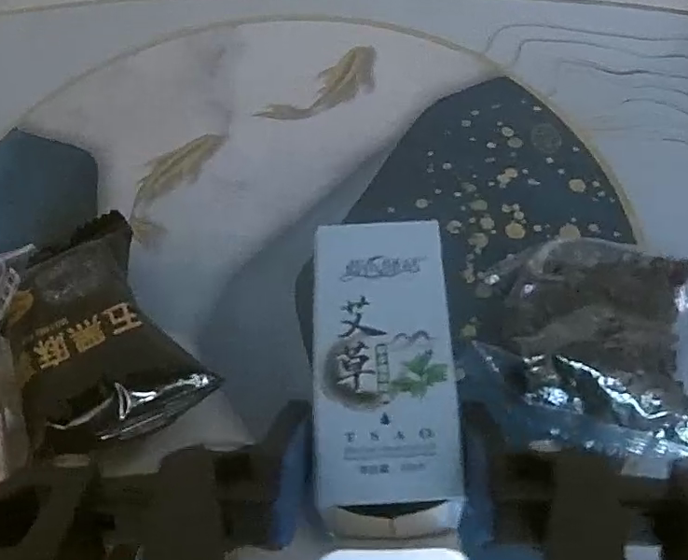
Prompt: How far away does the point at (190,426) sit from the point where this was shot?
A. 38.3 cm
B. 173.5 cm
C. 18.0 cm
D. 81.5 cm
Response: C

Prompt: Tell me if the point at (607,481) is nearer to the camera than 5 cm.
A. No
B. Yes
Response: A

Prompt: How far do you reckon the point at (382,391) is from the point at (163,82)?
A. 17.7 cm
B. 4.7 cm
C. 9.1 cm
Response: A

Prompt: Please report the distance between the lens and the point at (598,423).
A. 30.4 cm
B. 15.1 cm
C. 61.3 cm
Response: B

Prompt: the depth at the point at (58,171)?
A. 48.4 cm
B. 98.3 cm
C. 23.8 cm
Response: C

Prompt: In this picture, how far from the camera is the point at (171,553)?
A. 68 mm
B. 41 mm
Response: A

